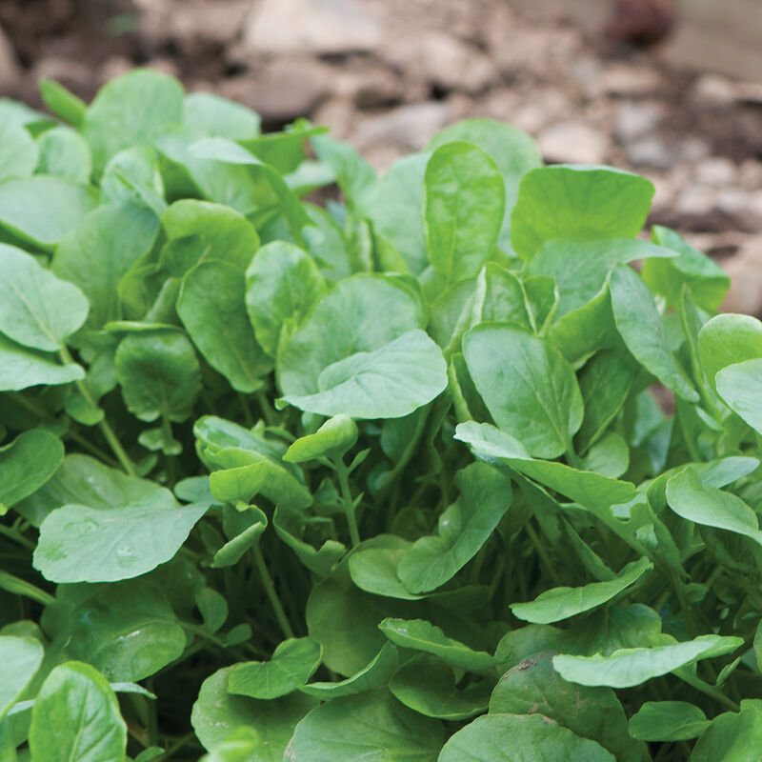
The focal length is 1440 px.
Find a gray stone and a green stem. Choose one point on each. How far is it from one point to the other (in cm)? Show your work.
Gray stone: pixel (573, 144), depth ≈ 84.0 cm
Green stem: pixel (103, 423), depth ≈ 40.7 cm
Gap in the image plane ≈ 24.3 cm
Depth gap = 84.0 - 40.7 = 43.3 cm
Distance = sqrt(gap in the image plane^2 + depth gap^2) = sqrt(24.3^2 + 43.3^2) = 49.7 cm
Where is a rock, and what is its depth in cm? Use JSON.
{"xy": [282, 89], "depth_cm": 86.5}
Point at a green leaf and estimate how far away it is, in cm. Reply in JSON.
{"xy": [641, 662], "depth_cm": 33.9}
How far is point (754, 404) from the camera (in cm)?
35.1
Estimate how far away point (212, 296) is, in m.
0.404
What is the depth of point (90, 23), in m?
0.967
